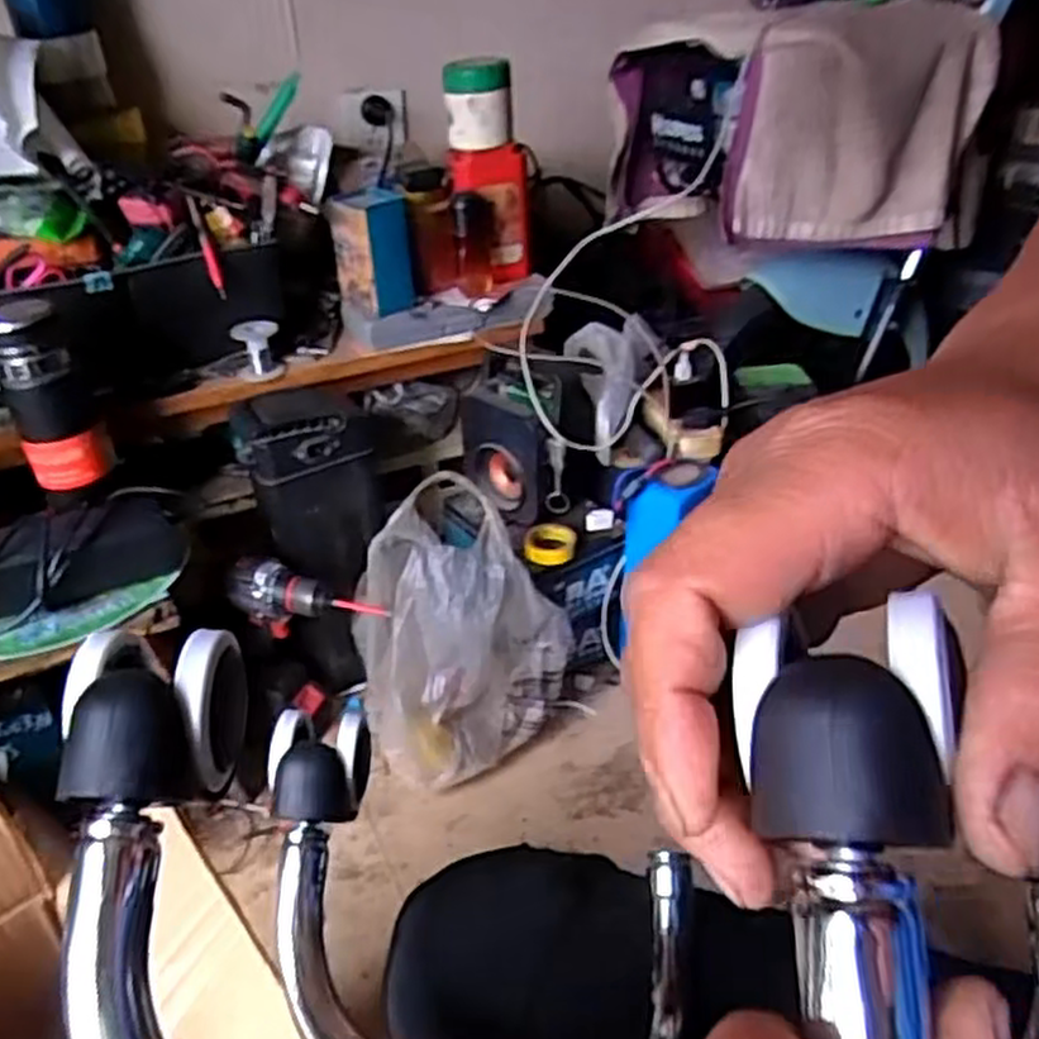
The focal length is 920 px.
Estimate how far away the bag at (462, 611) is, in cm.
96.7
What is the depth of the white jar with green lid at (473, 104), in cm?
102.1
